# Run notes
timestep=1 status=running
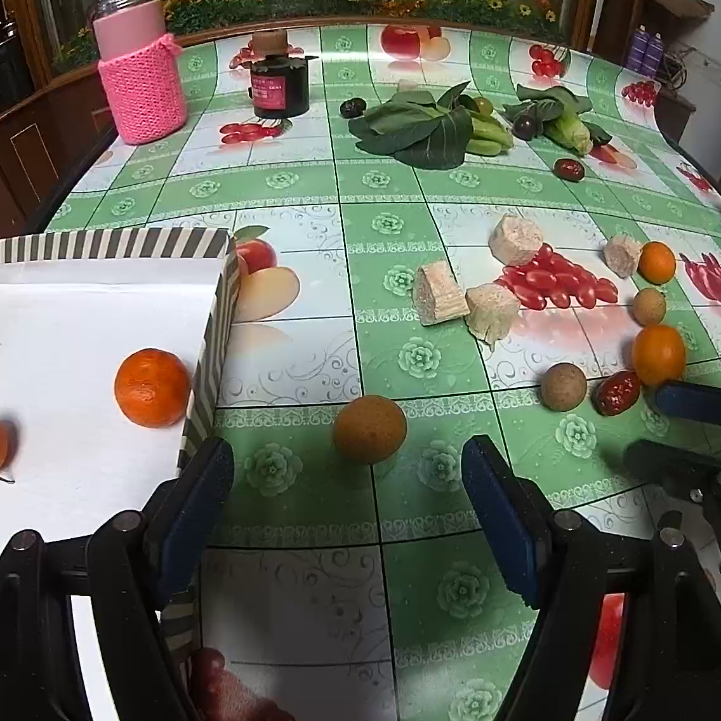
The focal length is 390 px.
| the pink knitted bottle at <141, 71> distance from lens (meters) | 0.257 |
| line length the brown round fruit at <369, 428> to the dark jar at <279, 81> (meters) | 0.326 |
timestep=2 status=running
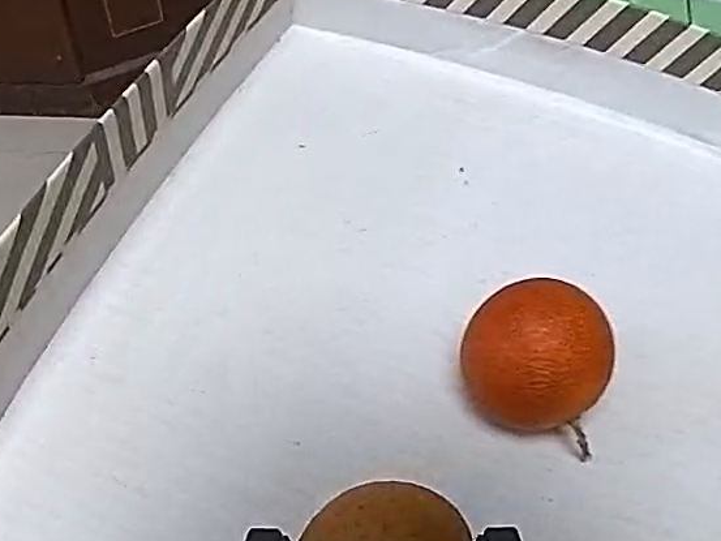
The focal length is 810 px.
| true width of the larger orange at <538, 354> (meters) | 0.031 |
